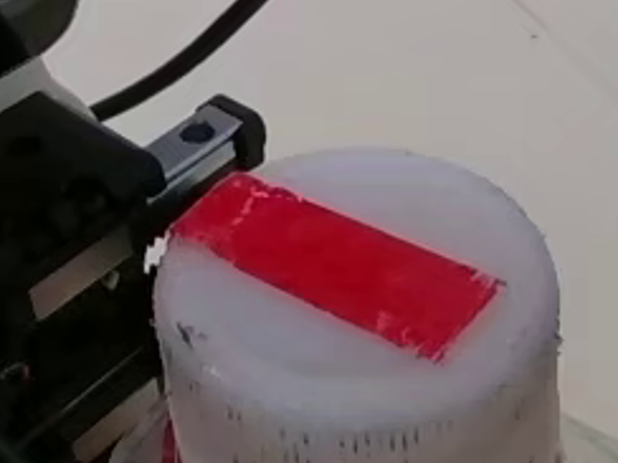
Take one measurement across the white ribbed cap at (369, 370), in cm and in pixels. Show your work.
Actual size: about 3.6 cm
Edge pixels: (168, 370), (555, 370)
Apparent size = 555 - 168 = 387 px
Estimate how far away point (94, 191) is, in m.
0.147
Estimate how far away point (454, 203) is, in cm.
10.1
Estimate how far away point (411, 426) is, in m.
0.082
